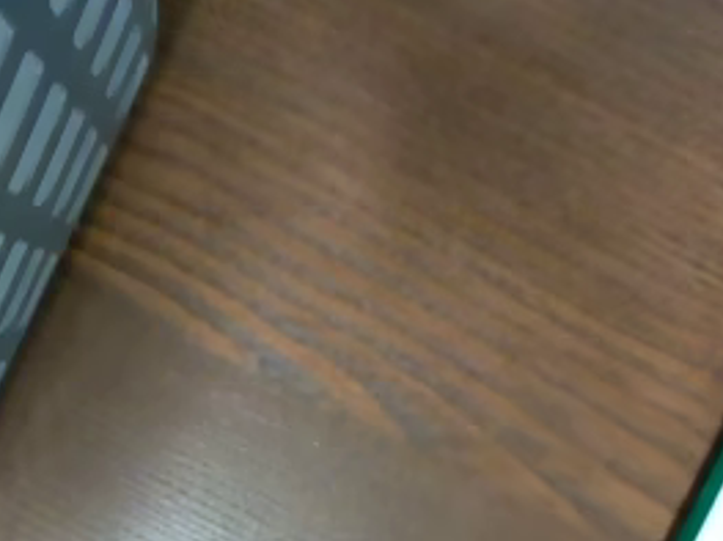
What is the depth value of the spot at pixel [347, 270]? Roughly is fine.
324 millimetres
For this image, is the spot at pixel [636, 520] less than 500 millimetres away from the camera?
yes
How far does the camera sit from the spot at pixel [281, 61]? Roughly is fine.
331 millimetres
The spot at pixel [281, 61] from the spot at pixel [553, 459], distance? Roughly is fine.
175 millimetres
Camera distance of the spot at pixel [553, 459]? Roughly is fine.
320 millimetres
